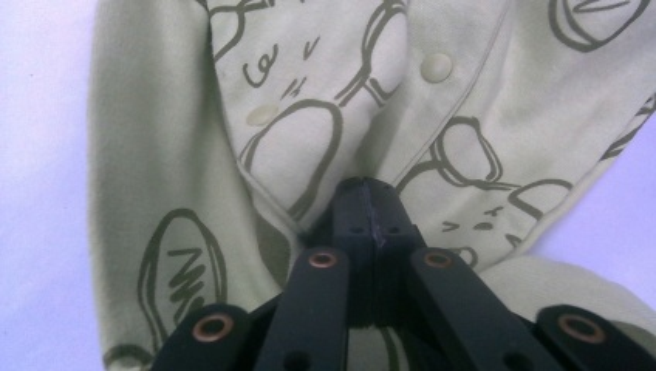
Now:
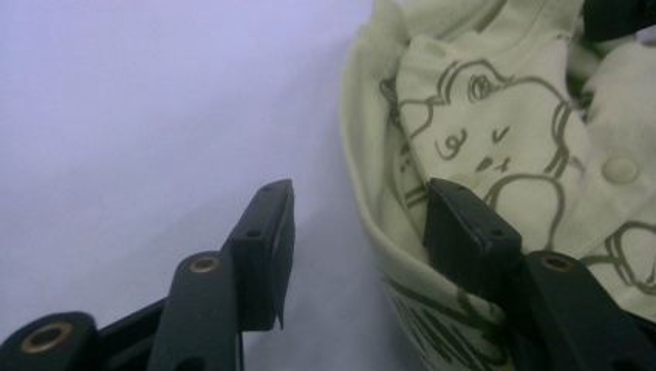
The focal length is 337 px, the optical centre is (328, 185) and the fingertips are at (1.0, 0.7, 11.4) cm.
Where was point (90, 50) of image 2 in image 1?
out of view
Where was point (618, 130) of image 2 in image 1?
[428, 22]
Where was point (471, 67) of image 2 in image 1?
out of view
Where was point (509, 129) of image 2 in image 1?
[320, 39]
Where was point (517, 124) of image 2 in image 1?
[327, 31]
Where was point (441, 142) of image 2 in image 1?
[253, 64]
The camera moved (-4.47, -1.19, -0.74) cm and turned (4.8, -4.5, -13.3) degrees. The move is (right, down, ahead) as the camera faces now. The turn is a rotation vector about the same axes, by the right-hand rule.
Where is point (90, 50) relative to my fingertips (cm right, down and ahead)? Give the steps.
Same point in image 1: out of view, so can't triangulate
Depth: about 15.4 cm
Right of the camera: about -11.0 cm
Down from the camera: about -6.3 cm
Offset = (right, down, depth) - fingertips = (-11.0, -6.3, 15.4) - (1.0, 0.7, 11.4) = (-12.0, -7.0, 4.0) cm
Between the fingers? no
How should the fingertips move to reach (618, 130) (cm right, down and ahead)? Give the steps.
Same point in image 1: (428, 22)
Lens distortion: small
With the camera's turn undone = (428, 22) rotated by (-4.8, 4.5, 13.3) degrees = (485, 81)
Shift in x = 485 - 618 = -133 px
Pixels from centre = 485 - 328 = 157 px
Depth = (focal length * move right - pixels from centre * move ahead) / shift = (337 * (-4.47) - 157 * (-0.74)) / (-133) = (-1506.39 - (-116.18)) / (-133) = -1390.21 / (-133) = 10.5 cm
Right of the camera = (x - centre x) * depth / focal length = (618 - 328) * 10.5 / 337 = 9.0 cm
Down from the camera = (y - centre y) * depth / focal length = (130 - 185) * 10.5 / 337 = -1.7 cm
Offset = (right, down, depth) - fingertips = (9.0, -1.7, 10.5) - (1.0, 0.7, 11.4) = (8.0, -2.4, -0.9) cm
Between the fingers? no
